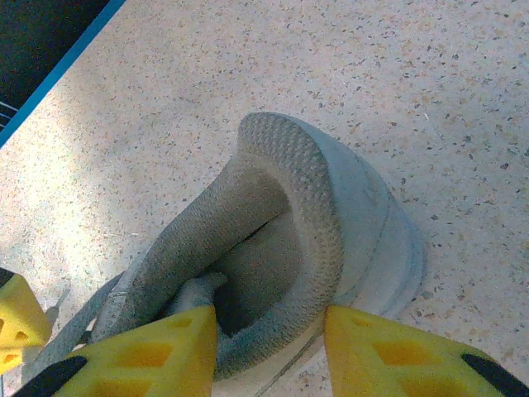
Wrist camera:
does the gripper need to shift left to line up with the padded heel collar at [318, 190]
nope
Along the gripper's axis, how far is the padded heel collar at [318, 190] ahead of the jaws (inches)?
about 0.2 in
